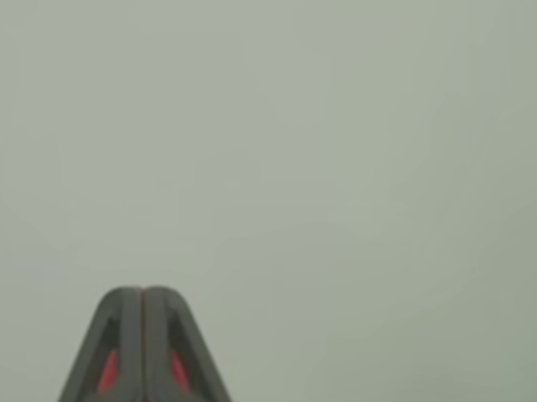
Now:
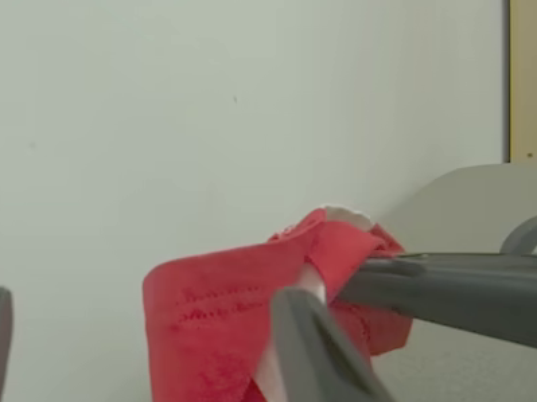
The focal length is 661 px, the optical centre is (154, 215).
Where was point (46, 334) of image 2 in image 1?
[373, 368]
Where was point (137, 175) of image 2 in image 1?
[483, 222]
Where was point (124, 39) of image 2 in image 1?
[486, 83]
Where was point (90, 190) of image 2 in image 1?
[434, 232]
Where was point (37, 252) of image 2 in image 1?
[375, 286]
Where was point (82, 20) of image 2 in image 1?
[447, 63]
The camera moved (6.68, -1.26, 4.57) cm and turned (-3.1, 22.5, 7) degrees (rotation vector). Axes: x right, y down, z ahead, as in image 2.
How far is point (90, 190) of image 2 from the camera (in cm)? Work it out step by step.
Same point in image 1: (434, 232)
Lens distortion: small
Corrected for the turn = (434, 232) rotated by (3.1, -22.5, -7) degrees = (158, 180)
Parallax in x = 158 − 90 = 68 px
Pixels from centre = 158 − 154 = 4 px
Depth = (focal length × move right − pixels from centre × move ahead) / parallax = (661 × 6.68 − 4 × 4.57) / 68 = (4415.48 − 18.28) / 68 = 4397.2 / 68 = 64.7 cm
